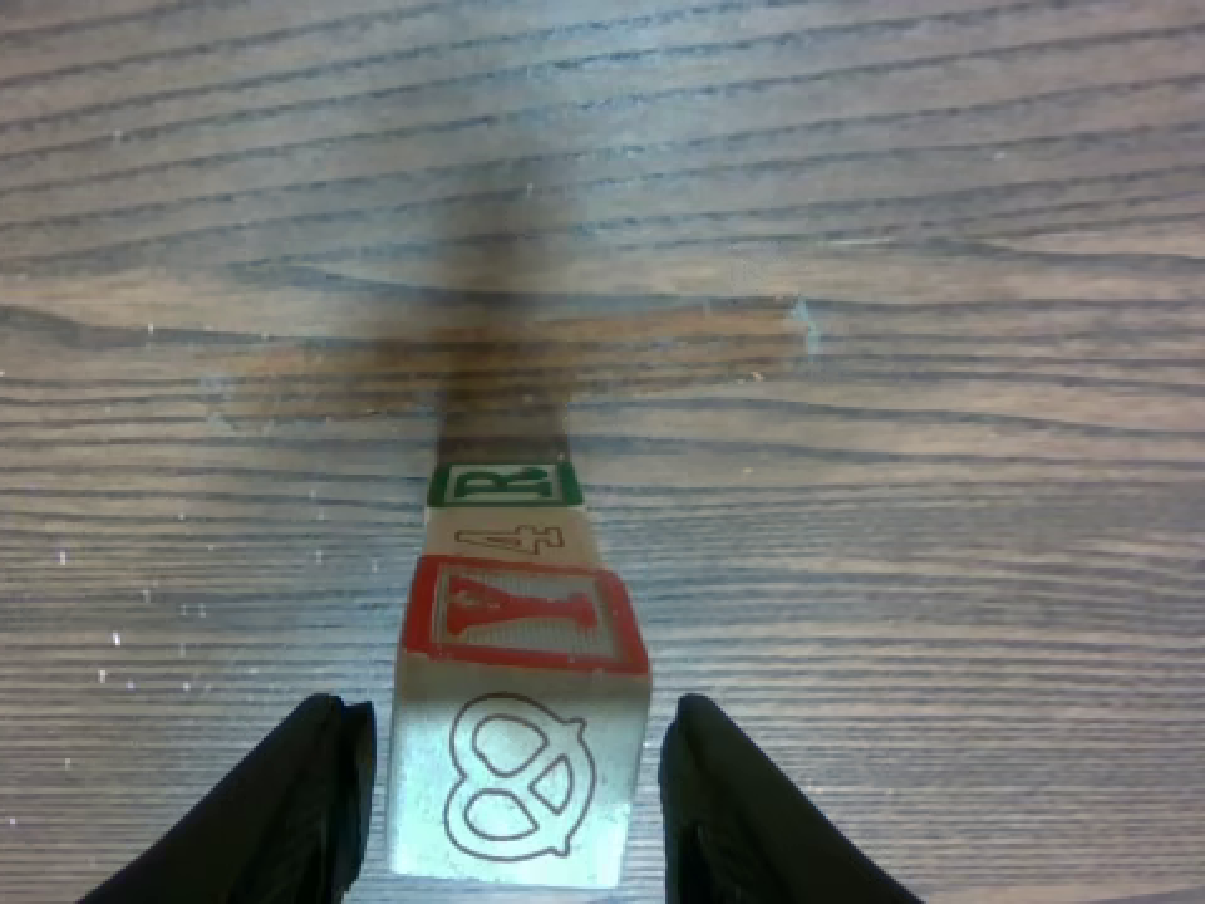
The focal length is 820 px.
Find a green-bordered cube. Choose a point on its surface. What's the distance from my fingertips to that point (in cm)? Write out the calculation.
Where the fingertips would meet: at (483, 743), depth ≈ 9.5 cm
Green-bordered cube: at (500, 485), depth ≈ 16.3 cm
Forward = object depth - fingertip depth = 16.3 - 9.5 = 6.8 cm
Right of the fingertips ≈ 0.3 cm
Down from the fingertips ≈ -2.8 cm
Straight-line distance = sqrt(forward^2 + right^2 + down^2) = sqrt(6.8^2 + 0.3^2 + (-2.8)^2) = 7.4 cm
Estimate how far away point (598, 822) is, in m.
0.10
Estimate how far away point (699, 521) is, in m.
0.18
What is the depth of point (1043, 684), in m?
0.20
